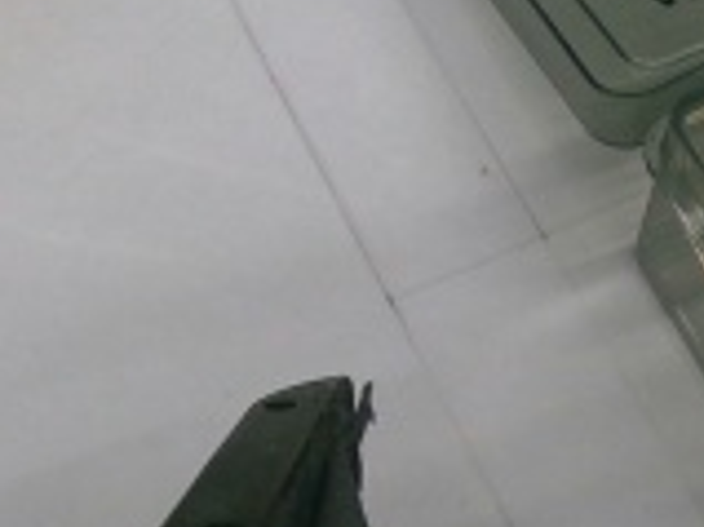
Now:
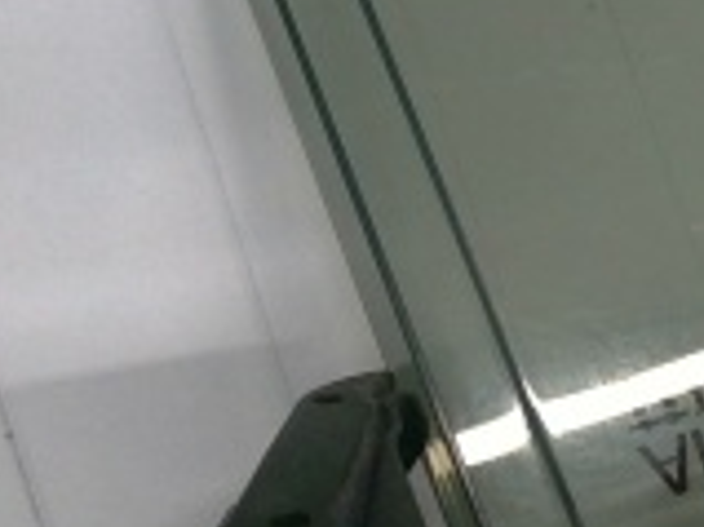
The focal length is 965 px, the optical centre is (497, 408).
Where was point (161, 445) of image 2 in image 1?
[356, 77]
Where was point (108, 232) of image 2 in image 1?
out of view
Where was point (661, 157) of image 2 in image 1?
out of view
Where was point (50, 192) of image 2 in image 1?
out of view
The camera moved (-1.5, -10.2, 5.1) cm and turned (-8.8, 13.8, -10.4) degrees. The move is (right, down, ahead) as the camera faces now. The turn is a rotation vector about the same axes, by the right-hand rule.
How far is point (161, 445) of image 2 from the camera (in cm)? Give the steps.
Match in image 1: (356, 77)
Lens distortion: small
Corrected for the turn = (356, 77) rotated by (8.8, -13.8, 10.4) degrees = (173, -173)
Disparity in y = -173 - 445 = -618 px
Pixels from centre = -173 - 408 = -581 px
Depth = (focal length * move down - pixels from centre * move ahead) / disparity = (965 * (-10.2) - (-581) * 5.1) / (-618) = (-9843 - (-2963.1)) / (-618) = -6879.9 / (-618) = 11.1 cm
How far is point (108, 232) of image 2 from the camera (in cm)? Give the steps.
Match in image 1: out of view, so can't triangulate
Estimated depth ≈ 11.3 cm
